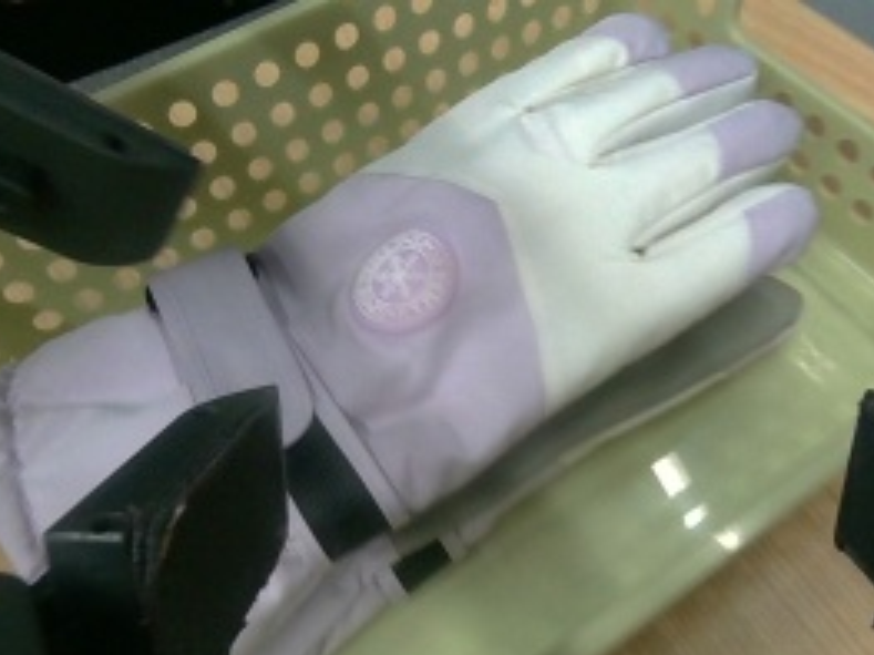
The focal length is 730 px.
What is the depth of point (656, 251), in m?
0.19
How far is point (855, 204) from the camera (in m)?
0.25
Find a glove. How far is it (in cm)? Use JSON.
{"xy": [573, 217], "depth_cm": 19.1}
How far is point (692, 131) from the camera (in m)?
0.21
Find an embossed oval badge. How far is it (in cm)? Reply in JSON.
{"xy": [407, 280], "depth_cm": 18.7}
